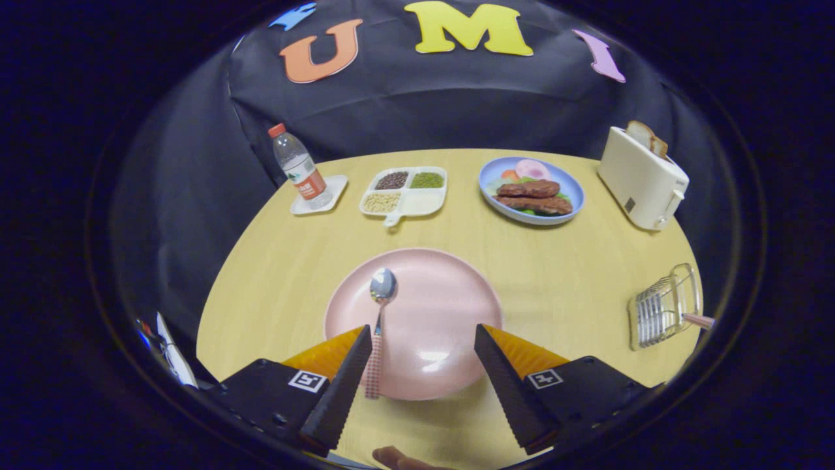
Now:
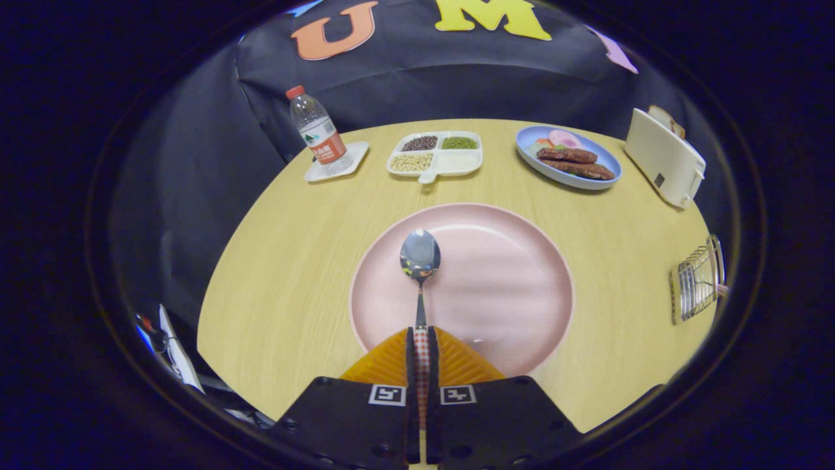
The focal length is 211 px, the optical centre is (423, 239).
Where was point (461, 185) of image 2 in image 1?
[423, 225]
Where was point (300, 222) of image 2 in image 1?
[286, 254]
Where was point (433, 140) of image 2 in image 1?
[404, 176]
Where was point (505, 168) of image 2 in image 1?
[466, 206]
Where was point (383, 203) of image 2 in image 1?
[355, 242]
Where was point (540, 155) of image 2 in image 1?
[499, 193]
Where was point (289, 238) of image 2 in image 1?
[278, 268]
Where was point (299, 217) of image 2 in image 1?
[285, 248]
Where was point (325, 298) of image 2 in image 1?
[308, 322]
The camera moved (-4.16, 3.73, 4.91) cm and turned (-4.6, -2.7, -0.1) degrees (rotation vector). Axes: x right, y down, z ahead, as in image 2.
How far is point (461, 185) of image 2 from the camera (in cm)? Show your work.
Match in image 1: (423, 225)
Lens distortion: too large to triangulate
Estimated depth ≈ 30.5 cm
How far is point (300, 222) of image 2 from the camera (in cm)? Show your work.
Match in image 1: (286, 254)
Lens distortion: too large to triangulate
Estimated depth ≈ 32.3 cm
